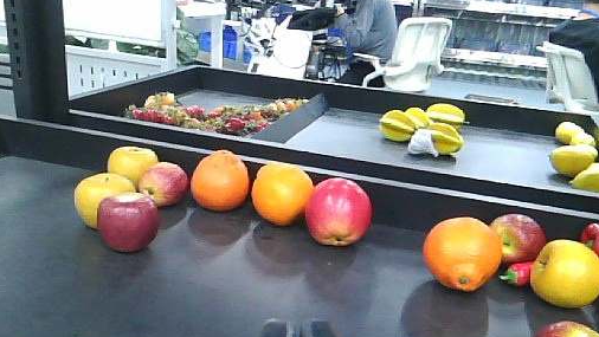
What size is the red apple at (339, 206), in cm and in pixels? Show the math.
Actual span: about 9.7 cm
Edges: (339, 177), (339, 245)
Apparent span = 245 - 177 = 68 px
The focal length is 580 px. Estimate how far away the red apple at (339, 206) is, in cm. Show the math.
Distance = focal length * actual span / apparent span = 580 * 9.7 / 68 = 82.7 cm
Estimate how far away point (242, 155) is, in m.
1.10
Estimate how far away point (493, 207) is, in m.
0.88
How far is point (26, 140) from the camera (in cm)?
110.3
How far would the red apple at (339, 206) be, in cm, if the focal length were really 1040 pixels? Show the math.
Distance = focal length * actual span / apparent span = 1040 * 9.7 / 68 = 148.4 cm
